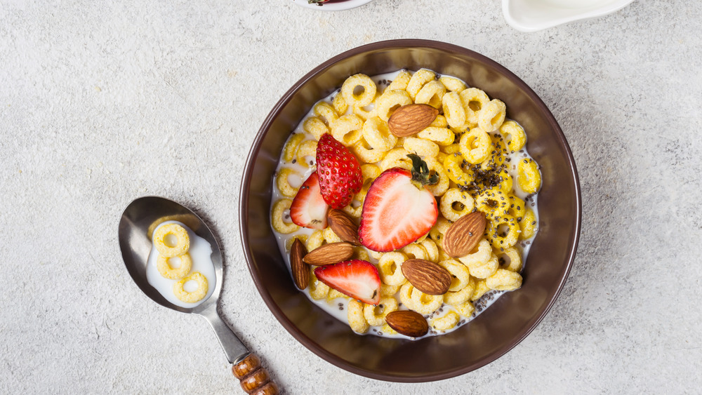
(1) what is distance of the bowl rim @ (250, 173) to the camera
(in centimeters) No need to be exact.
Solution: 27 centimeters.
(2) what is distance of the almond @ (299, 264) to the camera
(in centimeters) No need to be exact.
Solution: 28 centimeters.
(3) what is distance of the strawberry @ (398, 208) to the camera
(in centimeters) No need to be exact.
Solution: 27 centimeters.
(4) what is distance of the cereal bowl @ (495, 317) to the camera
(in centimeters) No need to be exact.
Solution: 29 centimeters.
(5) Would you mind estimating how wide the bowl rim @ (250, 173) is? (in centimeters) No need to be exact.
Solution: 15 centimeters.
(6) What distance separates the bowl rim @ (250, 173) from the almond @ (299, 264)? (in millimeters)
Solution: 50 millimeters.
